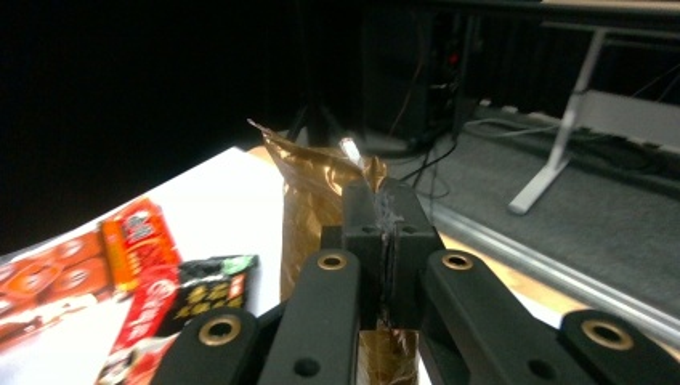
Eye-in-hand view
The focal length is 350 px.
- What distance separates point (236, 121) from the camera in cm? A rough figure will do. Answer in a sentence.
- In this image, the depth of point (236, 121) is roughly 148 cm.
- What's the length of the vector from point (437, 113) to point (267, 117) in cm? A rough figure will do. Answer in a sentence.
- Point (437, 113) and point (267, 117) are 86 cm apart.
- Depth reading at point (255, 71) in cm? A rough figure will do. Answer in a sentence.
- Along the camera's viewing axis, point (255, 71) is 147 cm out.
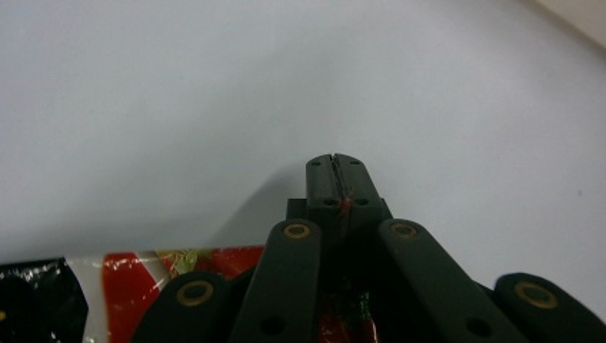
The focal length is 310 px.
- What distance separates point (189, 233) from the camera in cm? A rough figure will do. Answer in a sentence.
- In this image, the depth of point (189, 233) is roughly 12 cm.
- What's the length of the vector from the packet at pixel (135, 279) to point (189, 233) in cm? A rough figure will do. Answer in a sentence.
- The packet at pixel (135, 279) and point (189, 233) are 3 cm apart.
- Depth reading at the packet at pixel (135, 279) in cm? A rough figure will do. Answer in a sentence.
- Along the camera's viewing axis, the packet at pixel (135, 279) is 9 cm out.
